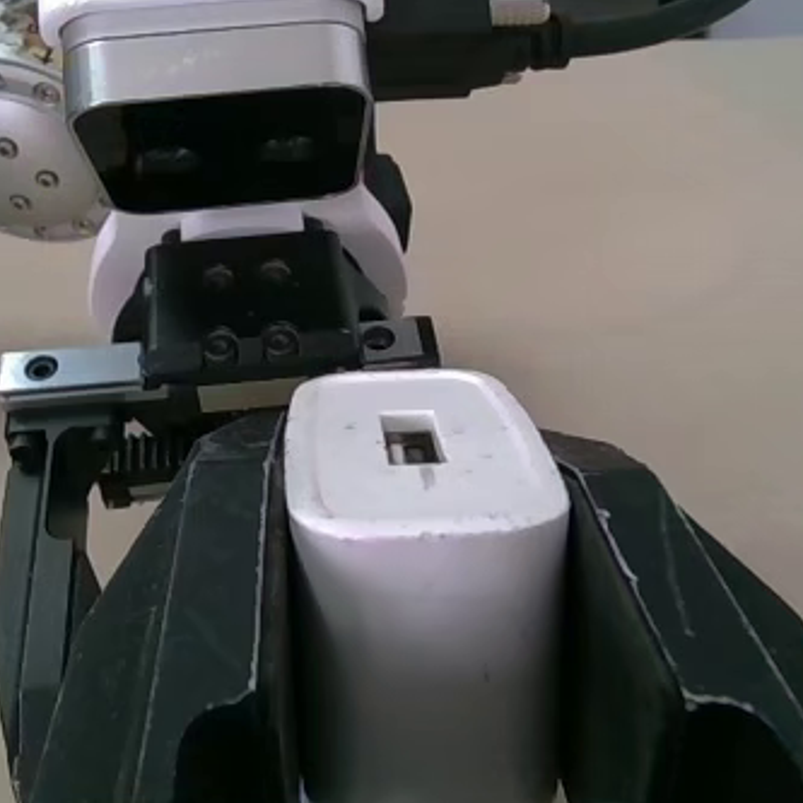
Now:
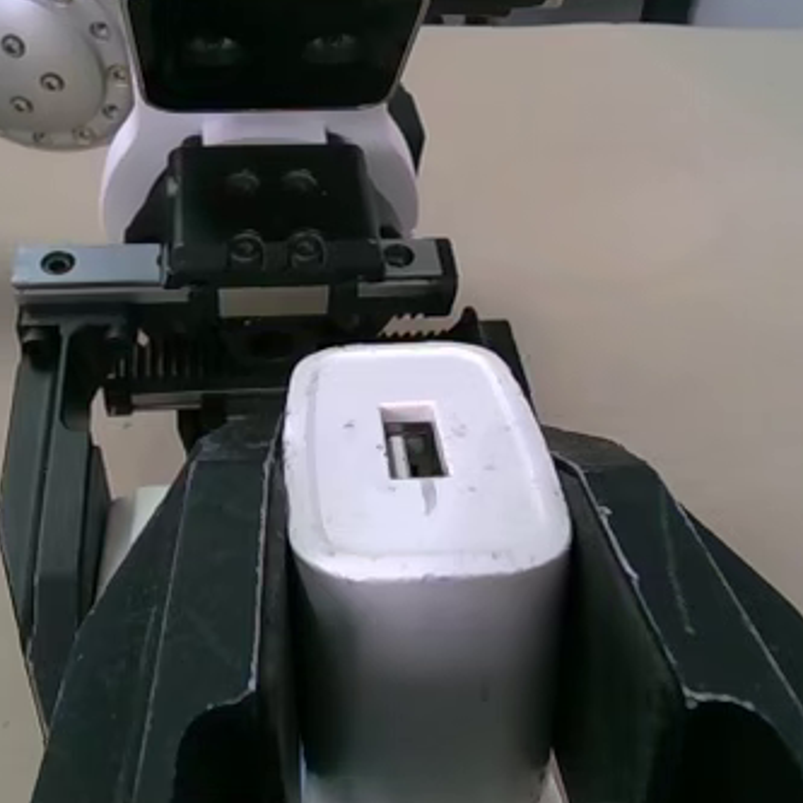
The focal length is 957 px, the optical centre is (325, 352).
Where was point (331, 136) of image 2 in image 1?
[309, 221]
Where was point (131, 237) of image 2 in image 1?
[117, 335]
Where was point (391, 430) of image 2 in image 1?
moved
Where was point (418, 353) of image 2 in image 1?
moved
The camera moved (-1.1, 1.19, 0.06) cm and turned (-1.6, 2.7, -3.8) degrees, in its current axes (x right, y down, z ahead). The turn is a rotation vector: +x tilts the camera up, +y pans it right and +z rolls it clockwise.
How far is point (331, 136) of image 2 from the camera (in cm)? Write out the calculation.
In image 1: (309, 221)
Lens distortion: small
Corrected for the turn = (309, 221) rotated by (1.6, -2.7, 3.8) degrees = (273, 191)
Shift in x = 273 - 331 = -58 px
Pixels from centre = 273 - 325 = -52 px
Depth = (focal length * move right - pixels from centre * move ahead) / shift = (957 * (-1.1) - (-52) * 0.06) / (-58) = (-1052.7 - (-3.12)) / (-58) = -1049.58 / (-58) = 18.1 cm
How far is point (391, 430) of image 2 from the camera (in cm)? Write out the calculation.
In image 1: it moved, so can't triangulate
Depth ≈ 8.4 cm
